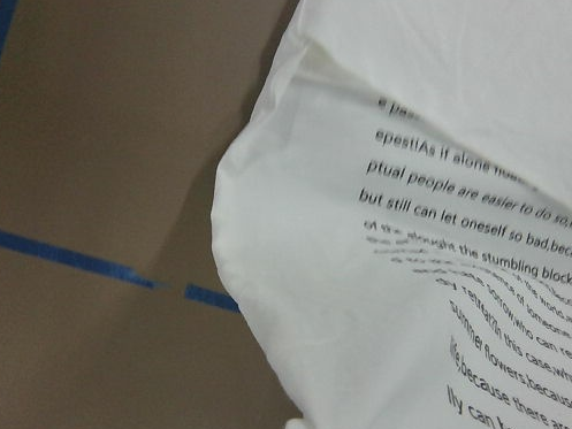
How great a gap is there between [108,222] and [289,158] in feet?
0.420

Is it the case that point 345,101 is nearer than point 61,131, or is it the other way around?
point 61,131

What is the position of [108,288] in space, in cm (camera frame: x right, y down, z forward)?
(-11.9, 5.0, 35.9)

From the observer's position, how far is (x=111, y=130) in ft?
1.138

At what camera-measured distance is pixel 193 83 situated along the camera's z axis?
1.163 ft

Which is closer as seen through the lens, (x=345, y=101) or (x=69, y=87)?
(x=69, y=87)

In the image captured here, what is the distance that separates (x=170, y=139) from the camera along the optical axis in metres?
0.356

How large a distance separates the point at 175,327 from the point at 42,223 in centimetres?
11.2

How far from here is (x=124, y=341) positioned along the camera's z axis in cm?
36.5

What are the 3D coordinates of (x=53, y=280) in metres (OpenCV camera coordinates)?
(-0.153, 0.043, 0.350)

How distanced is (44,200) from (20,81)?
76 millimetres

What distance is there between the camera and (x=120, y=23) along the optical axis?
0.340 metres

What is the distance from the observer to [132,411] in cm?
36.7

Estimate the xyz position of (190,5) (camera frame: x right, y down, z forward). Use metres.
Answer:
(-0.062, -0.137, 0.349)

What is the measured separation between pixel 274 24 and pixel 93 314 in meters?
0.230

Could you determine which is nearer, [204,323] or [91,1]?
[91,1]

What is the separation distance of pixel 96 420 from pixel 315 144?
24.0cm

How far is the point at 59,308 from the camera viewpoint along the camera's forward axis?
353 mm

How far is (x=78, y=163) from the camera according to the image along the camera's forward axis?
1.132 ft

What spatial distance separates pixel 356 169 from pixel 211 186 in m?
0.099

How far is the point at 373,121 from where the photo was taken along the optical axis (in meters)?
0.364
